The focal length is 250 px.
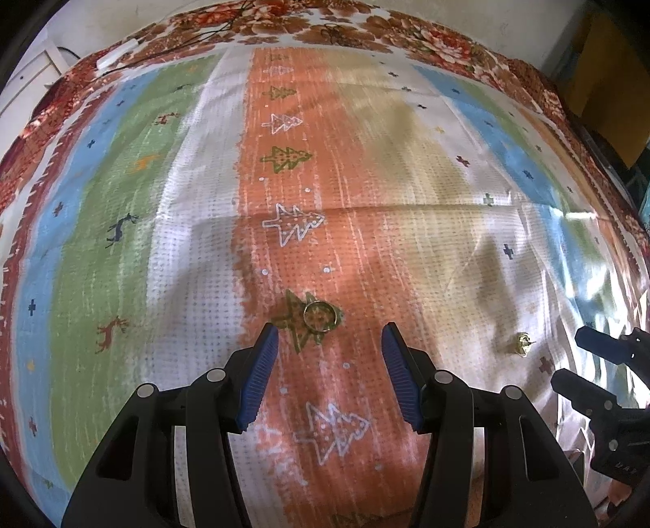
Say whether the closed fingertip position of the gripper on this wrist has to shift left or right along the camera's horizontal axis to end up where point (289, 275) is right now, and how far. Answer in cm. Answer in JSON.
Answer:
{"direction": "left", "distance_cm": 2.5}

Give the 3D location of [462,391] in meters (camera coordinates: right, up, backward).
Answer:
(0.043, -0.040, -0.066)

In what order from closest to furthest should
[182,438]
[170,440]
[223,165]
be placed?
[170,440]
[182,438]
[223,165]

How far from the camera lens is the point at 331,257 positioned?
0.166 m

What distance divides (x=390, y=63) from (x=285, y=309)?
0.498 m

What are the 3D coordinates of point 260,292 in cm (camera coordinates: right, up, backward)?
(-4.2, -1.5, -14.8)

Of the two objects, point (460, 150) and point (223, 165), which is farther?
point (460, 150)

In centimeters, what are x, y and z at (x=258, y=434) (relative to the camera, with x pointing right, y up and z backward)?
(-3.9, -9.1, -11.1)

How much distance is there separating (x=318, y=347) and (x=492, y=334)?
133 millimetres

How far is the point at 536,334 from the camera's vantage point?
161 millimetres

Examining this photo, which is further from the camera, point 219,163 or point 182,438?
point 219,163

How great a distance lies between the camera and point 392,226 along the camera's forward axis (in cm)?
18.2

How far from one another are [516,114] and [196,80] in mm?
699

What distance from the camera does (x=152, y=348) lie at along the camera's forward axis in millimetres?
118

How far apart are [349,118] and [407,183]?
0.107 metres

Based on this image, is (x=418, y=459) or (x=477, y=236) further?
(x=477, y=236)

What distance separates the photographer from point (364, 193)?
0.191 metres

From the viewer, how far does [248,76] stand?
0.262 meters

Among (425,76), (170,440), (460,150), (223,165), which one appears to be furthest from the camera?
(425,76)

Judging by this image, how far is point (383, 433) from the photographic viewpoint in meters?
0.121

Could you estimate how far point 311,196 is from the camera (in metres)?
0.183

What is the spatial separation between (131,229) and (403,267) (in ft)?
0.691

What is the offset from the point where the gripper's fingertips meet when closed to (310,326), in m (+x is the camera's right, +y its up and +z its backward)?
(-0.011, 0.000, -0.014)

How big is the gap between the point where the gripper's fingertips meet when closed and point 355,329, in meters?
0.024

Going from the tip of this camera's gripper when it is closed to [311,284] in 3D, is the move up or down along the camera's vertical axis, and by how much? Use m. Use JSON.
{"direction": "up", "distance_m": 0.025}

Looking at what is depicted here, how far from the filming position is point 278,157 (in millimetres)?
198

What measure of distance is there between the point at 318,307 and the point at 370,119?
219 mm
